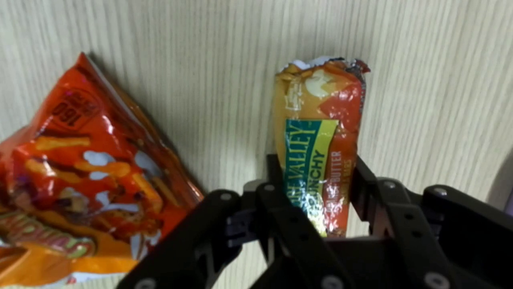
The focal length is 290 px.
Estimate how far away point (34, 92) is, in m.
0.151
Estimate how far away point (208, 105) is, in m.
0.167
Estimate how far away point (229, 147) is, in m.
0.177
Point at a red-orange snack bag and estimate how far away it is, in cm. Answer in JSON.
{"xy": [98, 190], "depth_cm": 12.7}
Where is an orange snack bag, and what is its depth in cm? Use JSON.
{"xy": [319, 94], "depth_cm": 13.4}
